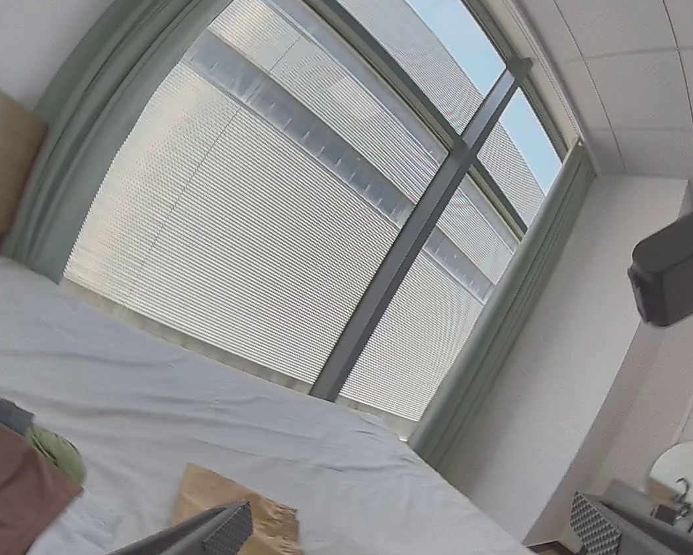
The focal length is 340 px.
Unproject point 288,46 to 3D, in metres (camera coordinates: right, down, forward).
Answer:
(-0.295, -1.074, 1.482)

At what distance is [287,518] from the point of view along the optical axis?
56.6cm

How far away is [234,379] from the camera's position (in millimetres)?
1313

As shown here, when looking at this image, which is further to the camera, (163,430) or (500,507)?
(500,507)

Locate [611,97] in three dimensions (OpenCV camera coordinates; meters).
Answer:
(1.725, -1.322, 1.810)

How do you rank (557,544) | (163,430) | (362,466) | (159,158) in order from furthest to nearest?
1. (557,544)
2. (159,158)
3. (362,466)
4. (163,430)

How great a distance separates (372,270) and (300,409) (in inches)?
34.08

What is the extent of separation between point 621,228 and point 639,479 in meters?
1.91

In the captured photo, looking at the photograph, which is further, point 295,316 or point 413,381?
point 413,381

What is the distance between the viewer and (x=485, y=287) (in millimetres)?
2223

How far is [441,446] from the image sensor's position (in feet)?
6.72

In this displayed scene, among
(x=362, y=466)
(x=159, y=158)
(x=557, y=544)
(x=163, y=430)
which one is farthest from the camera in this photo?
(x=557, y=544)

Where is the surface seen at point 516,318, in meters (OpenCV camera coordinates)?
(1.189, 0.263, 2.199)

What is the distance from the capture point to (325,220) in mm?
1727

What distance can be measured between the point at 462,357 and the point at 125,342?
5.978 feet

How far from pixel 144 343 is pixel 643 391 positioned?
3138 mm

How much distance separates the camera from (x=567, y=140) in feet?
8.03

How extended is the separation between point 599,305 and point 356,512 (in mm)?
2118

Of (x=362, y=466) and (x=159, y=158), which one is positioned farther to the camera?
(x=159, y=158)

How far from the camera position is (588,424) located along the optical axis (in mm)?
1603

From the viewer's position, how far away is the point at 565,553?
1578mm

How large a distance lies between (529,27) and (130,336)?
2.67 m

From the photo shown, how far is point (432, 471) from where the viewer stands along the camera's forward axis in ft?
4.57
